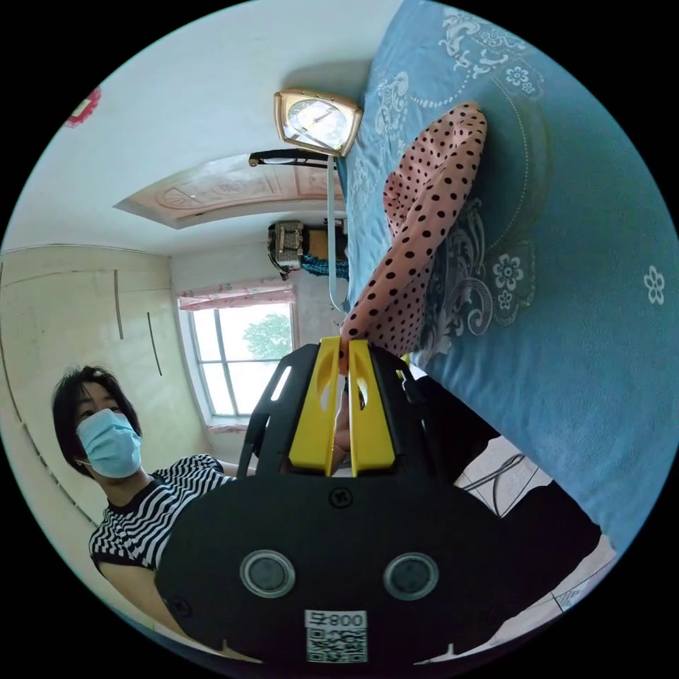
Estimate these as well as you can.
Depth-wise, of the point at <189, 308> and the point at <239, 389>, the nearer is the point at <189, 308>.
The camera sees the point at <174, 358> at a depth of 2.66 m.
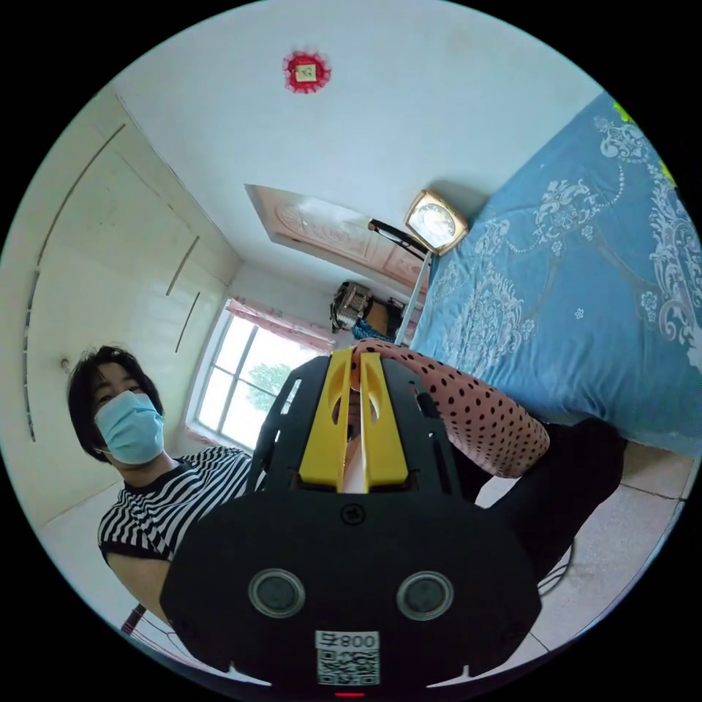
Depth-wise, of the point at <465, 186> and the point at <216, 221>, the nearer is the point at <465, 186>.
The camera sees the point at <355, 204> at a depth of 1.21 m.
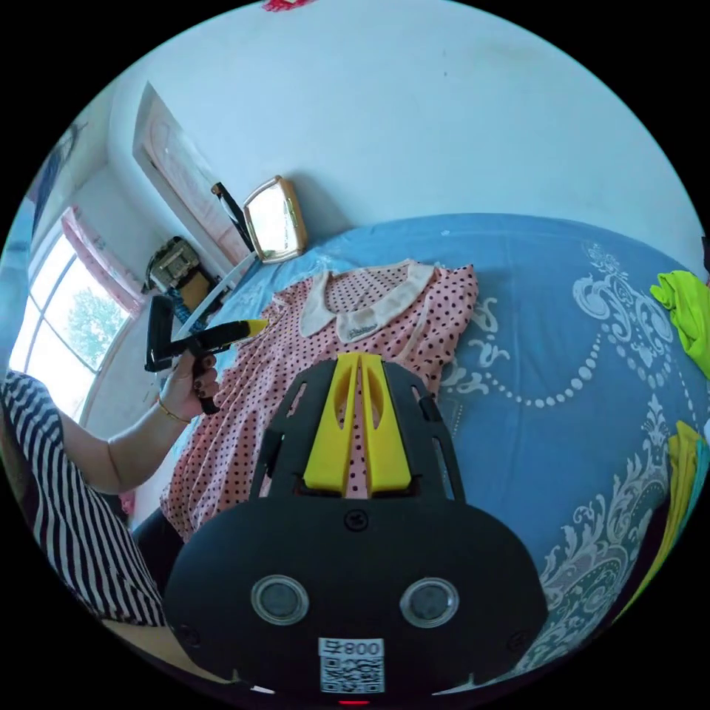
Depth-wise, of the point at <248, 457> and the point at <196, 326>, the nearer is the point at <248, 457>.
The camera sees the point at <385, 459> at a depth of 0.07 m.
